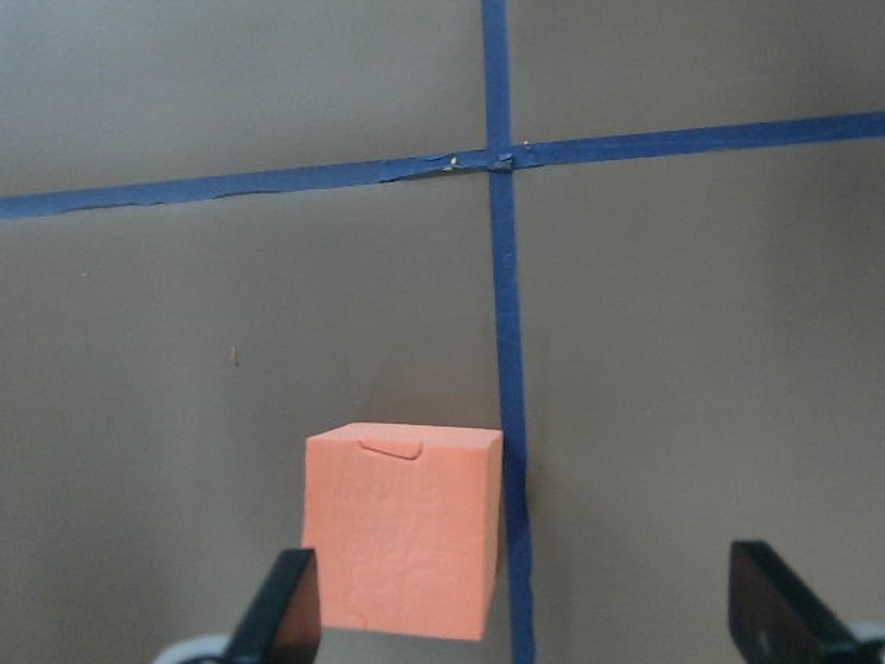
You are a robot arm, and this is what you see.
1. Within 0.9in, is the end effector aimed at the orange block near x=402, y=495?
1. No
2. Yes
1. No
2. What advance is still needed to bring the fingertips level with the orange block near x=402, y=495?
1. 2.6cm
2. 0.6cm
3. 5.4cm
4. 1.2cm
3. 5.4cm
